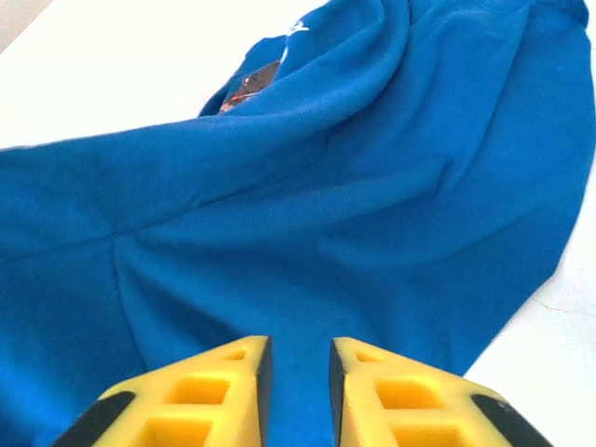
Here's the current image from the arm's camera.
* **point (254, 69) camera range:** 338mm
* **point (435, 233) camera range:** 247mm
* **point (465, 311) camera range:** 235mm
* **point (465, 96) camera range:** 260mm
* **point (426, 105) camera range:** 270mm
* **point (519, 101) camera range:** 259mm
